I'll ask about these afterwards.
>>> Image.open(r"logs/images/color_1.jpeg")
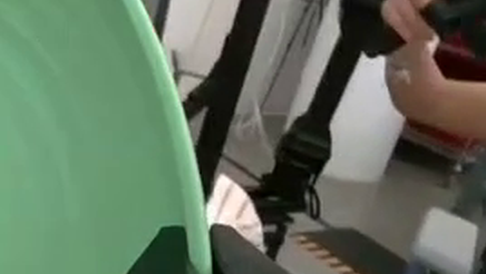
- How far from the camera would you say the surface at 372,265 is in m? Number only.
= 2.82
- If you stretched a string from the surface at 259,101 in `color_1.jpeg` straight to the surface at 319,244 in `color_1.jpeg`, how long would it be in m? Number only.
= 1.89
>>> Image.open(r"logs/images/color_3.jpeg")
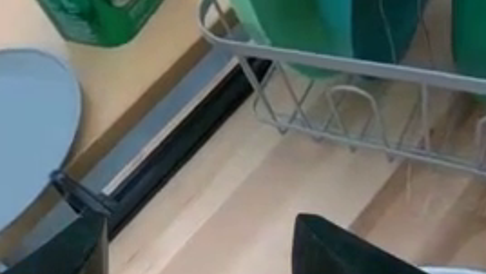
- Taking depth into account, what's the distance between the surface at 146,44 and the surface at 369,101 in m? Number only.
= 0.24
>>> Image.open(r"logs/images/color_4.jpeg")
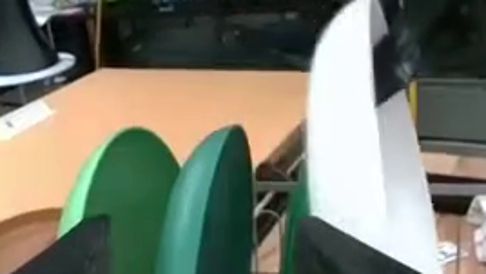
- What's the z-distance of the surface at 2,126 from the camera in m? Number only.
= 1.33
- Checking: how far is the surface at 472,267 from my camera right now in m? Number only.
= 0.71
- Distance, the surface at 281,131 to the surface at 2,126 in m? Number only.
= 0.67
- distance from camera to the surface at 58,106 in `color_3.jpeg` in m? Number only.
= 0.57
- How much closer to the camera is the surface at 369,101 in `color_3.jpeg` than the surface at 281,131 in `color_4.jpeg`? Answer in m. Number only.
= 0.63
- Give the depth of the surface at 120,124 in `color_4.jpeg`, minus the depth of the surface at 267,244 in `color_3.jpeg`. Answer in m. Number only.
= 0.80
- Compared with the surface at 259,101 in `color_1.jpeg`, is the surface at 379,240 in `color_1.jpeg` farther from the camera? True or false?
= false
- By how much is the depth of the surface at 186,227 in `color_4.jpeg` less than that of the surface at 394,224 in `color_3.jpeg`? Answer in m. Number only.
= 0.07
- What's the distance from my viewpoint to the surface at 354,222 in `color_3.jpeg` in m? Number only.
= 0.44
